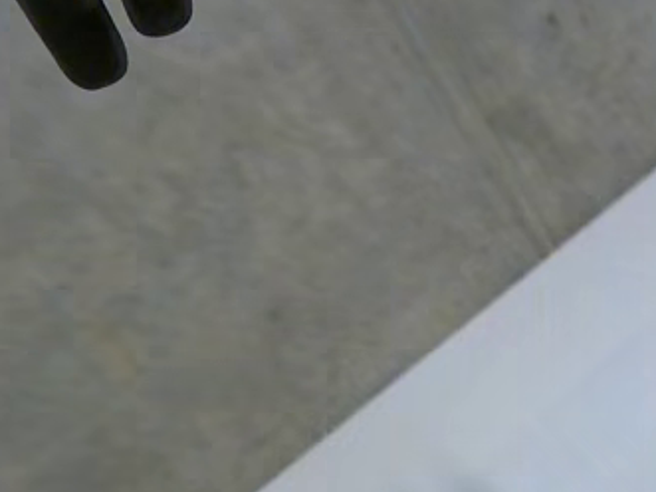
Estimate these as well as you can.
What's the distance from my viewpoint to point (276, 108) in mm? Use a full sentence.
Point (276, 108) sits 556 millimetres from the camera.
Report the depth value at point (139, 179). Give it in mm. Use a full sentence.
From where the picture was taken, point (139, 179) is about 542 millimetres away.
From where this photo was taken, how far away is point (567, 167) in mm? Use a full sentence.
The camera sees point (567, 167) at a depth of 609 millimetres.
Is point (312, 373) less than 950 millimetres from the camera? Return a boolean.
true
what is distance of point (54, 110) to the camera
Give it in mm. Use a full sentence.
The camera sees point (54, 110) at a depth of 526 millimetres.
